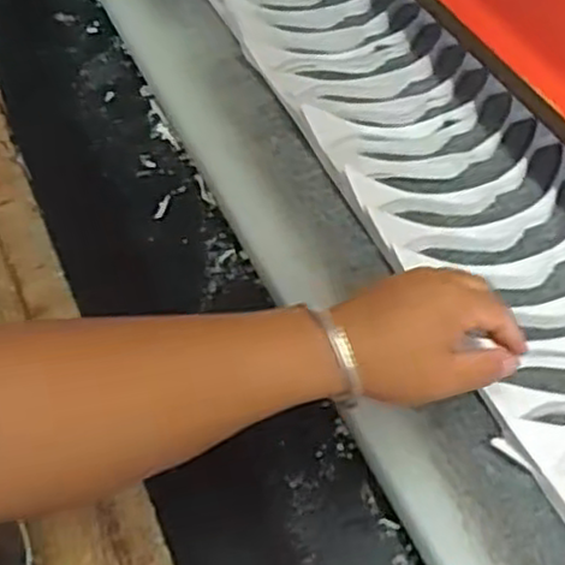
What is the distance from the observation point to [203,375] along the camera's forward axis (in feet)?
1.416

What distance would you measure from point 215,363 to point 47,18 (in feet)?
1.790

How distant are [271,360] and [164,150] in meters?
0.356

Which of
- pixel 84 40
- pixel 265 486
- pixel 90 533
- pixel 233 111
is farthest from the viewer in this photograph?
pixel 84 40

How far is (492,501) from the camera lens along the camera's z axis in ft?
1.720

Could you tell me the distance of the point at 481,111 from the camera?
0.715m

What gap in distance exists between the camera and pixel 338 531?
552mm

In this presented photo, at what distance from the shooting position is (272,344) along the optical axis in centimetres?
44.8

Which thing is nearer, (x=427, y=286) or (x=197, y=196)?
(x=427, y=286)

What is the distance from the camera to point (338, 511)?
559mm

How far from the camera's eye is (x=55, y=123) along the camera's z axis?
746mm

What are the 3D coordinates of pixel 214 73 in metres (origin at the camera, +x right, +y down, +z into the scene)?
(-0.066, -0.201, 0.761)

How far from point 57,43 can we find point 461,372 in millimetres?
560

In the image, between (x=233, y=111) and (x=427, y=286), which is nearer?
(x=427, y=286)

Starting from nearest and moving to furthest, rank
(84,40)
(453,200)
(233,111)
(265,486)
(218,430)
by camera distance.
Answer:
(218,430)
(265,486)
(453,200)
(233,111)
(84,40)

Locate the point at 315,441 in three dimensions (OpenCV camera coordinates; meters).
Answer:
(0.024, 0.109, 0.579)

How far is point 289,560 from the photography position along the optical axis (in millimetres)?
539

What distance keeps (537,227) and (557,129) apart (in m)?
0.085

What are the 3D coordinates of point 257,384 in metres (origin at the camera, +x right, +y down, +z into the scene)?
(-0.012, 0.053, 0.445)

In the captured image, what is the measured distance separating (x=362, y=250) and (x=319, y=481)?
7.00 inches

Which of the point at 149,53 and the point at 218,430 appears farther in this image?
the point at 149,53

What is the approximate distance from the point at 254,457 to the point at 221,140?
0.959 ft

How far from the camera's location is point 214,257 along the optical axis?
26.53 inches
